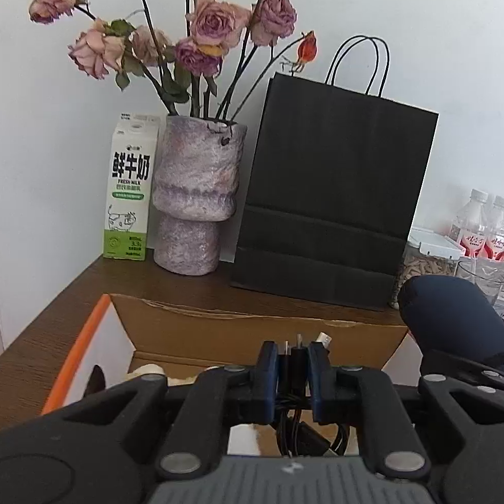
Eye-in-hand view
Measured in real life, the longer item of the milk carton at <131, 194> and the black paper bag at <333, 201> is the black paper bag.
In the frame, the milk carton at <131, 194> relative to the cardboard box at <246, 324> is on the left.
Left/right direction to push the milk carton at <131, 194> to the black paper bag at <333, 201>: right.
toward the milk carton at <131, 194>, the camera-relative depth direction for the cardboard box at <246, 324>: farther
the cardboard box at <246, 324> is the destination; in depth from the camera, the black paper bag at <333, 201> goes closer
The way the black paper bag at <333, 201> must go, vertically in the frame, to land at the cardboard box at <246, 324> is down.
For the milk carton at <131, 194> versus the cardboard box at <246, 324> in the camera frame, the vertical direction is up.
